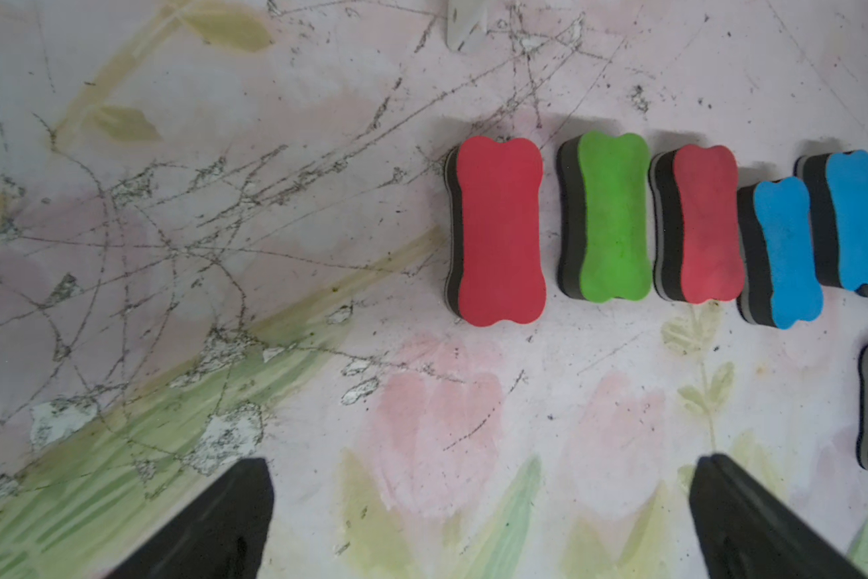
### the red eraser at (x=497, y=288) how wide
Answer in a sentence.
The true width of the red eraser at (x=497, y=288) is 3.6 centimeters.

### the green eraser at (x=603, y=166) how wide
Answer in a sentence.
The true width of the green eraser at (x=603, y=166) is 3.7 centimeters.

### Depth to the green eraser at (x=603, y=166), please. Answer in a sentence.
The z-distance from the camera to the green eraser at (x=603, y=166) is 19.7 centimeters.

